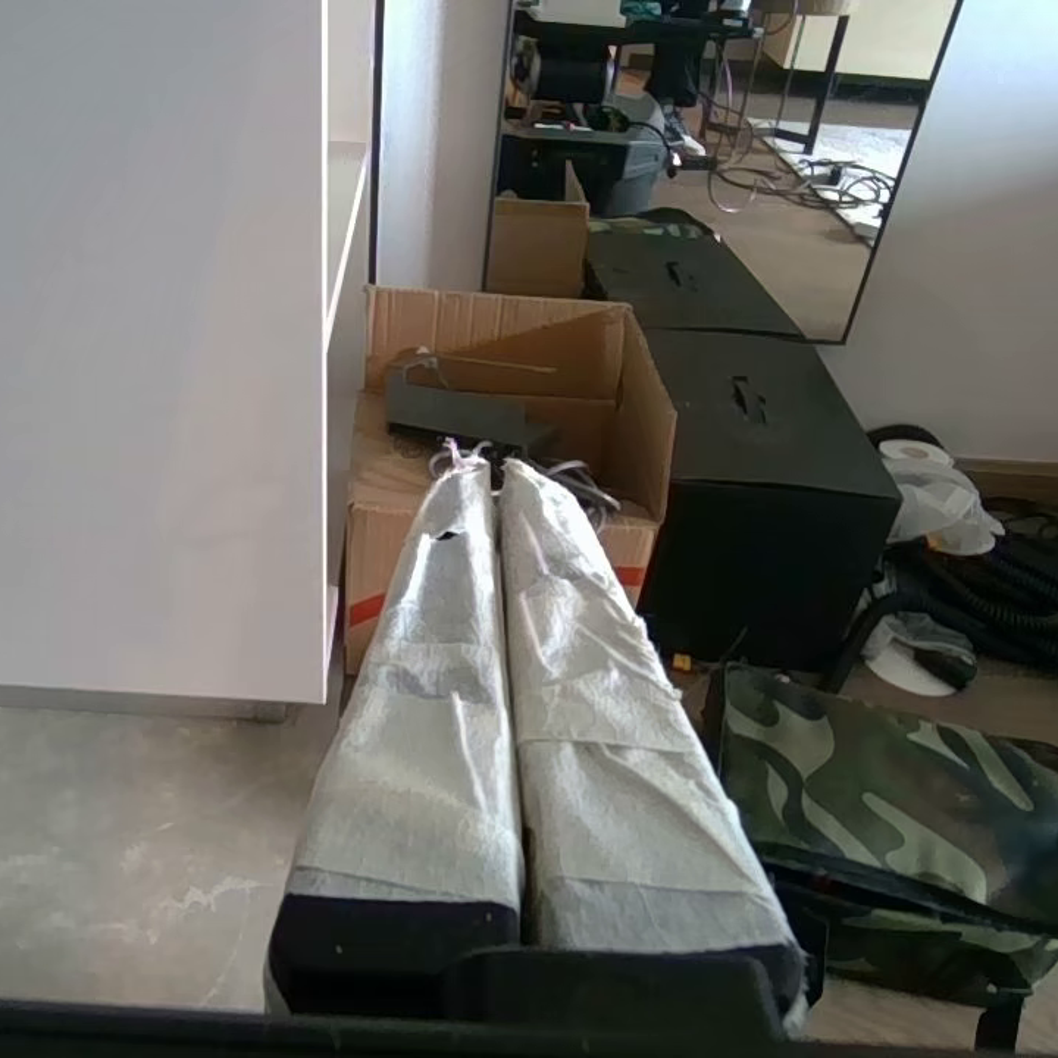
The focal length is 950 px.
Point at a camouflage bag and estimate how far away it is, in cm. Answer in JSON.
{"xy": [926, 825], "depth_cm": 75.1}
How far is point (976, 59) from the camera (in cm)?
108.2
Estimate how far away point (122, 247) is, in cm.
63.5
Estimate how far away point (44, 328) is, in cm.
67.4
